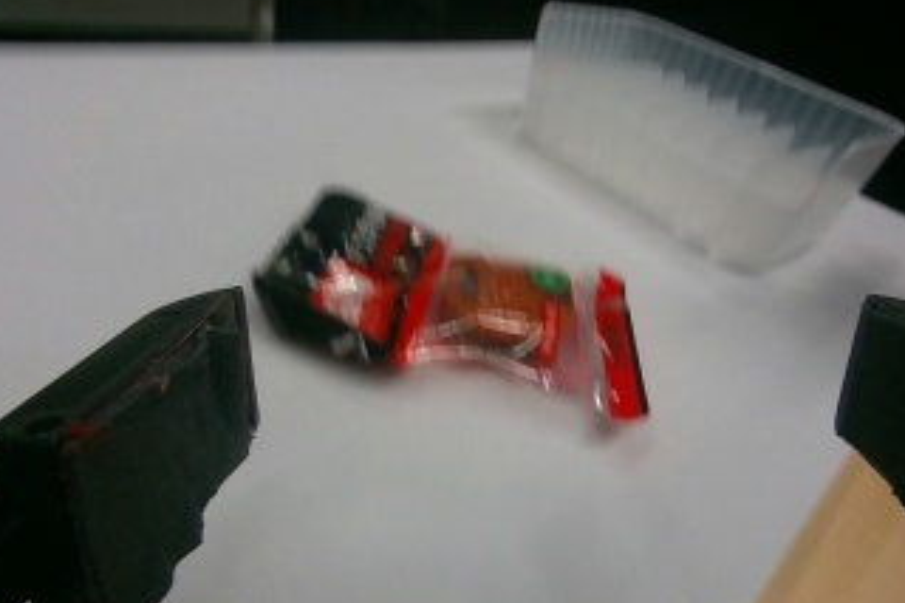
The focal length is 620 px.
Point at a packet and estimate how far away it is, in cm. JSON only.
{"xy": [400, 301], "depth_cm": 24.8}
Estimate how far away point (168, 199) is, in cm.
29.3
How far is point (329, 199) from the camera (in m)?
0.289
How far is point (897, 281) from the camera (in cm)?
42.8
